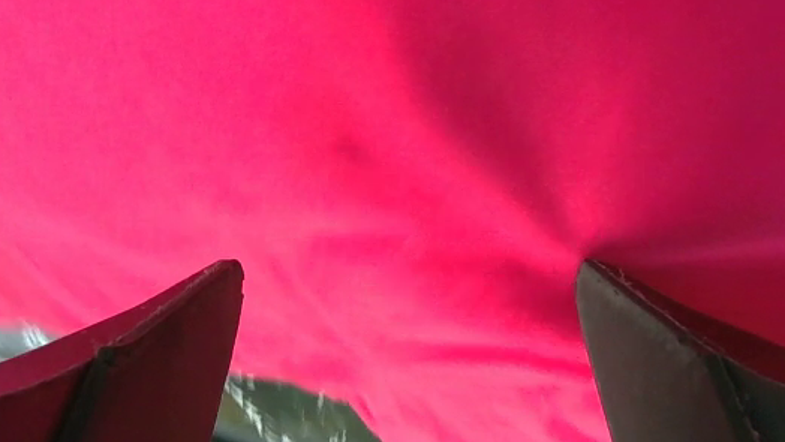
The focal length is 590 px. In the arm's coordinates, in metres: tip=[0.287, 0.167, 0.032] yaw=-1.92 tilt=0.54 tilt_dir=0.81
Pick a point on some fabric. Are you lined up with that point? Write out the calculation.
Fabric: at (403, 71)
Where the gripper would land: (441, 229)
Offset right in the image ≈ -0.009 m
Offset up in the image ≈ 0.047 m
Image right, in the arm's axes = (cos(yaw), sin(yaw)) = (cos(-1.92), sin(-1.92)) = (-0.342, -0.940)
Image up, in the arm's axes = (-sin(yaw), cos(yaw)) = (0.940, -0.342)
Move = offset right * image right + offset up * image up = -0.009 * (-0.342, -0.940) + 0.047 * (0.940, -0.342) = (0.047, -0.008) m
New position = tip + move = (0.287, 0.167) + (0.047, -0.008) = (0.334, 0.159) m
Distance to move = sqrt(0.047^2 + (-0.008)^2) = 0.048 m
Lined up (within 0.02 m)? 0.048 >= 0.02, so no
